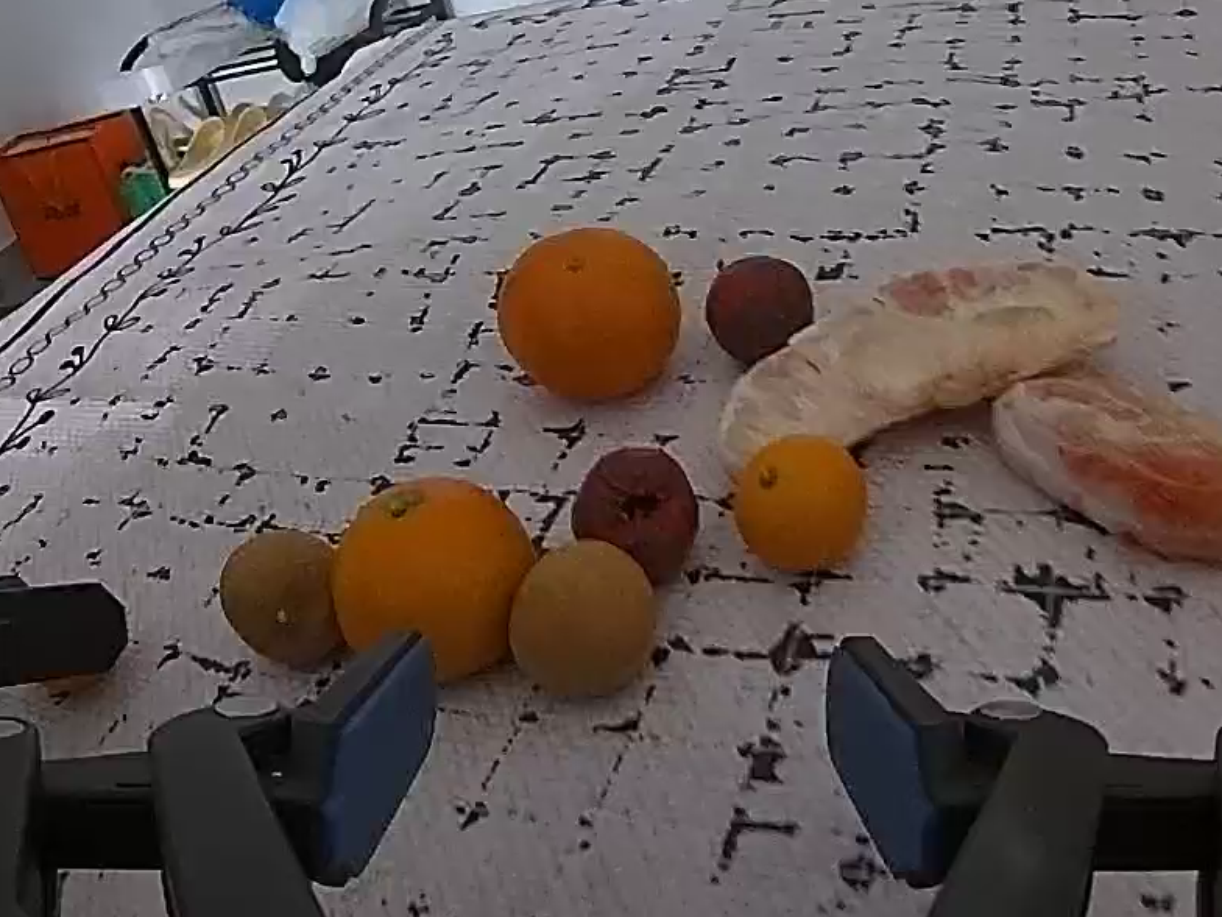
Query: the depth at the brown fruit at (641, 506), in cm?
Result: The camera is 21.7cm from the brown fruit at (641, 506).
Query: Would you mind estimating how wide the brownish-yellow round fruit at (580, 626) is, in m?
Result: Something like 0.025m.
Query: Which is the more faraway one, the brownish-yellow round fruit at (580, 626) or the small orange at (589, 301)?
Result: I'd go with the small orange.
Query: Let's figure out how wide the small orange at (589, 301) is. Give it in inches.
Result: Around 1.6in, I'd say.
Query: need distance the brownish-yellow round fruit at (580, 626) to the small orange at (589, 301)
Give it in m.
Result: 0.090m or so.
